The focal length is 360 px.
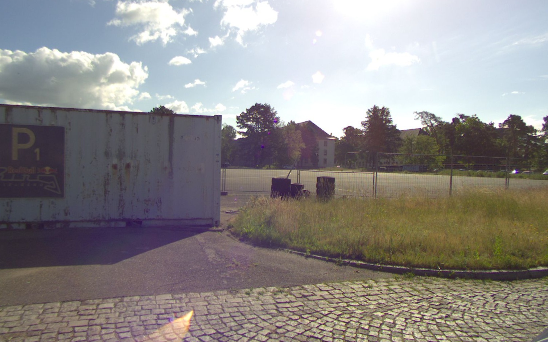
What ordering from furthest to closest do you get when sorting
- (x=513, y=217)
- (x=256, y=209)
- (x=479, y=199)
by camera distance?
1. (x=479, y=199)
2. (x=513, y=217)
3. (x=256, y=209)

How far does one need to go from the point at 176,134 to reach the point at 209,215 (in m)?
2.02

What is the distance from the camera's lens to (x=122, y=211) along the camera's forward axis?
7.90 metres

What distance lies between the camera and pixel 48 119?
24.2 ft

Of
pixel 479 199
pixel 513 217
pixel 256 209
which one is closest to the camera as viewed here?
pixel 256 209

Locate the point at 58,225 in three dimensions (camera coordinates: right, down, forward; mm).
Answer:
(-4687, 1145, 7489)

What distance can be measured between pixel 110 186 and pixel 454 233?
284 inches

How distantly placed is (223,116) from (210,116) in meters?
0.32

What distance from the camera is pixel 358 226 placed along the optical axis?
7.73 metres

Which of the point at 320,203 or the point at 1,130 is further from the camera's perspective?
the point at 320,203

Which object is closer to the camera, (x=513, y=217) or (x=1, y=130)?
(x=1, y=130)

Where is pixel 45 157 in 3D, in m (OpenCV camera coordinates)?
(-4.90, -0.29, 7.34)

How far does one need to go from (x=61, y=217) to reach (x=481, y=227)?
8.77 m

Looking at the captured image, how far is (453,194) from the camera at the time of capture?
41.9 feet

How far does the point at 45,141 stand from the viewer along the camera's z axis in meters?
7.34

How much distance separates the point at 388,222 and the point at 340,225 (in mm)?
1021

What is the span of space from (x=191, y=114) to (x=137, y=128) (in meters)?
1.28

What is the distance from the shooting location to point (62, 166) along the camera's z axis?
747 centimetres

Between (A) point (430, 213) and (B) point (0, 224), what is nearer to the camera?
(B) point (0, 224)

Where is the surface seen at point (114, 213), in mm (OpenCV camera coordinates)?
(-3603, 929, 7872)

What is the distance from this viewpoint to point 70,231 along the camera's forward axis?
710 cm

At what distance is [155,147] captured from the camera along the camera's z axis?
8.17 m

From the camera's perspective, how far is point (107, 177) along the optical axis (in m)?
7.78
